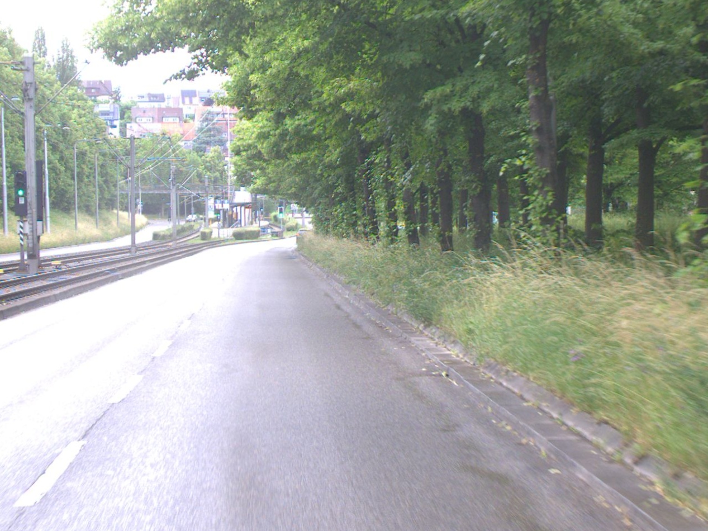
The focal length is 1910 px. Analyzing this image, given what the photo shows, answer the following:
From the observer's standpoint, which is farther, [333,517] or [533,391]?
[533,391]

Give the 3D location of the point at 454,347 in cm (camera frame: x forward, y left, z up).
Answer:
(2302, -121, -97)

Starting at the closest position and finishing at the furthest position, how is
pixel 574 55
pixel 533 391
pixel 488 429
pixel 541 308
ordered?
pixel 488 429, pixel 533 391, pixel 541 308, pixel 574 55

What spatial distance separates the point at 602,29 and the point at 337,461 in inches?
662

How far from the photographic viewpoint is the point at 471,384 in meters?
18.5

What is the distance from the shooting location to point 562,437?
43.2 feet

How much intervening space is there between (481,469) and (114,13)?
19368 mm

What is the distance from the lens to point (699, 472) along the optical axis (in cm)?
1035

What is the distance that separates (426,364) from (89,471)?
9.82 m

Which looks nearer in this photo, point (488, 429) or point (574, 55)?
point (488, 429)

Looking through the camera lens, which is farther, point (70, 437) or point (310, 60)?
point (310, 60)

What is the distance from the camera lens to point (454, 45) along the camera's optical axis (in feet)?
112

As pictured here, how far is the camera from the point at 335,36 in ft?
116

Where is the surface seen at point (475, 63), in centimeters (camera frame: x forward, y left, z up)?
(3005, -190, 314)

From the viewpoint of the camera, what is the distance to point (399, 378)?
63.2ft

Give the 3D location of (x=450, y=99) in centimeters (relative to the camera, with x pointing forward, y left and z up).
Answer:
(2907, -145, 250)

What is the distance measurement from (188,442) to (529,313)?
213 inches

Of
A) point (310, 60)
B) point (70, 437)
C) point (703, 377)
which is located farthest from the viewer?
point (310, 60)

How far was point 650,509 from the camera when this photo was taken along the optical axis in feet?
32.9

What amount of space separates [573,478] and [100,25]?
64.8 feet

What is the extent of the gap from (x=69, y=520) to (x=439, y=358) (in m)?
12.3

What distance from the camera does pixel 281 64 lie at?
3562cm

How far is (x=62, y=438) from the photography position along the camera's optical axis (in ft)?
44.5
